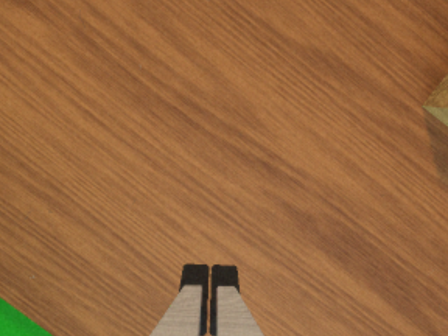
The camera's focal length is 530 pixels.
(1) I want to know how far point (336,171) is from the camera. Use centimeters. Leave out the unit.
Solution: 27.8
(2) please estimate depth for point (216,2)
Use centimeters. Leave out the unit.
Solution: 26.6
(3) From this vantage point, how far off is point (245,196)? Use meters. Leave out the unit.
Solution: 0.280
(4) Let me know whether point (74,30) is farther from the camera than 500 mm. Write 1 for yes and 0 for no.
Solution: 0
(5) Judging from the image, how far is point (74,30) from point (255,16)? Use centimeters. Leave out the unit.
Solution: 9.2
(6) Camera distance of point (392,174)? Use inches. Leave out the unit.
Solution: 10.9
